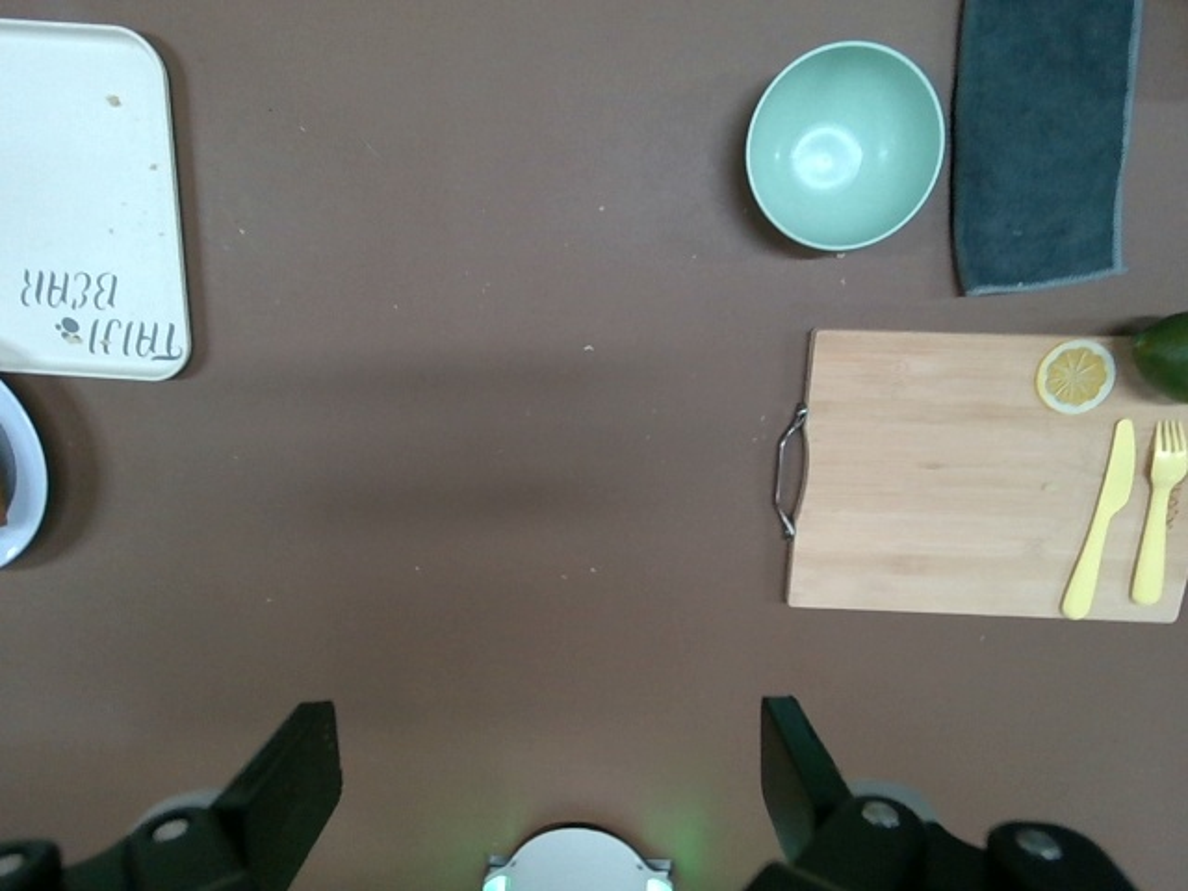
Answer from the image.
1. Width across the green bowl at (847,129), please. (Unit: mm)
133mm
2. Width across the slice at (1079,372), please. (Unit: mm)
59mm
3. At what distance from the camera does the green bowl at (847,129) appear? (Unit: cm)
52cm
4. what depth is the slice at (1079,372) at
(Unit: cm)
55cm
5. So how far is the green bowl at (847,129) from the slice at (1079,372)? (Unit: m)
0.26m
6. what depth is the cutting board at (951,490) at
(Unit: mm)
587mm
